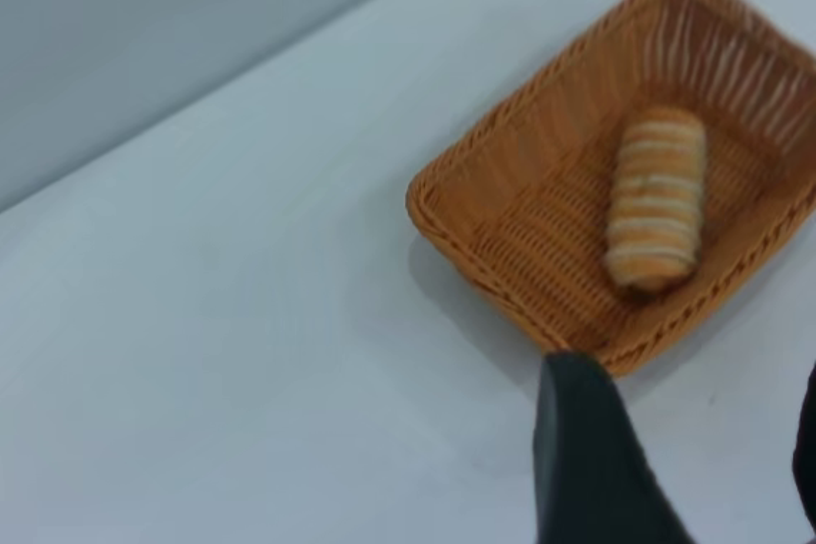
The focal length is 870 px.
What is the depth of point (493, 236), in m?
0.677
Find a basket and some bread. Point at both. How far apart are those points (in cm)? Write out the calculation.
Basket: at (514, 181), depth ≈ 68.4 cm
Bread: at (654, 201), depth ≈ 61.9 cm
Difference in the image plane ≈ 8.9 cm
Depth difference = 68.4 - 61.9 = 6.5 cm
Total distance = √(difference in the image plane² + depth difference²) = √(8.9² + 6.5²) = 11.0 cm
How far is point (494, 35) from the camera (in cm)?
79.6
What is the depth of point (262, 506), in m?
0.621
